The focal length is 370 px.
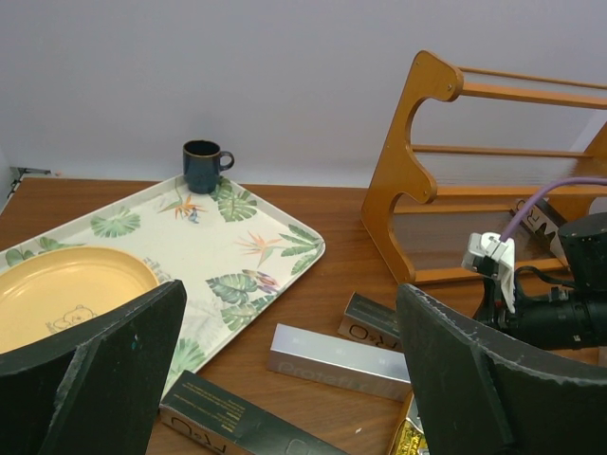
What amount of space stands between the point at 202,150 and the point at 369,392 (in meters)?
0.480

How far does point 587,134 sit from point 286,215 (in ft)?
2.430

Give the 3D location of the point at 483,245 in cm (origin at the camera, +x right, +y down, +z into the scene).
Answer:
(17.2, 1.4, 36.4)

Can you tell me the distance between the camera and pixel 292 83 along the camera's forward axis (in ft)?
2.128

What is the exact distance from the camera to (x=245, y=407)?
1.166ft

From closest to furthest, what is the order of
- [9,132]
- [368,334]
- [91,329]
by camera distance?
[91,329]
[368,334]
[9,132]

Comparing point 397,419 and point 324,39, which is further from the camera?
point 324,39

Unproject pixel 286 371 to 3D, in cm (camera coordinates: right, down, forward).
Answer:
(-2.7, 16.5, 43.4)

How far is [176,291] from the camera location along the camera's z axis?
0.454 ft

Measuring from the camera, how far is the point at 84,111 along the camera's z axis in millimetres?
610

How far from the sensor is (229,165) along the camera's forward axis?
0.669m

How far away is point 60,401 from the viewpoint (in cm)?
7.4

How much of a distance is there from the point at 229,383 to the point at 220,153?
38.3 centimetres

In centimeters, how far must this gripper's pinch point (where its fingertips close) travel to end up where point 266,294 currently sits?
38.0

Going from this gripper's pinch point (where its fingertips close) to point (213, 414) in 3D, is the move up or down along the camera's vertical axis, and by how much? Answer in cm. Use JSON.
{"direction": "down", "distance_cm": 14.8}

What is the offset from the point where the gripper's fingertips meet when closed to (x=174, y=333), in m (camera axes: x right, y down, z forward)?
(-0.042, 0.014, -0.010)

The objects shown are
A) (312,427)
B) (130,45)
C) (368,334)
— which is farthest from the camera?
(130,45)

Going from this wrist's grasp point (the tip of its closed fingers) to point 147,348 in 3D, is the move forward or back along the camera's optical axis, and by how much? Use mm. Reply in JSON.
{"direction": "back", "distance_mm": 36}

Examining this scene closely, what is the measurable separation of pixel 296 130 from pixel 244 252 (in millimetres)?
274

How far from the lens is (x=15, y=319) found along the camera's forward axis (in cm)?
41.3

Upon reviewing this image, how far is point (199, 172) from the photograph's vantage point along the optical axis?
634 mm

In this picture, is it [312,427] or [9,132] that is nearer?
[312,427]

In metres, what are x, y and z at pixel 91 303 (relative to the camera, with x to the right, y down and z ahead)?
(-0.265, 0.089, 0.446)

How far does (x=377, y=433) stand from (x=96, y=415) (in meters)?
0.388

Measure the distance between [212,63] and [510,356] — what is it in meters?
0.637

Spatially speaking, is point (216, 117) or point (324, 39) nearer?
point (324, 39)

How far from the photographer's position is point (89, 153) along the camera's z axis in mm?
656
